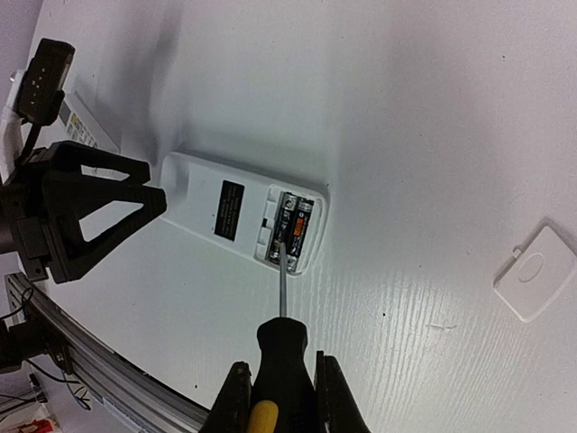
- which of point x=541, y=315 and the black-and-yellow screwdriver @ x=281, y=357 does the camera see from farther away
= point x=541, y=315
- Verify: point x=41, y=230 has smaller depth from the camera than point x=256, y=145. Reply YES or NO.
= YES.
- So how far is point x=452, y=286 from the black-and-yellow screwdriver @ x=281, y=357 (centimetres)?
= 12.2
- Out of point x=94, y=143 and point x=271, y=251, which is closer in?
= point x=271, y=251
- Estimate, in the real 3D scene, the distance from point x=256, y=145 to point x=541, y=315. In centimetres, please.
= 21.5
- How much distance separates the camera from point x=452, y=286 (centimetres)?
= 15.9
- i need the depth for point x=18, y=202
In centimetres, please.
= 13.1
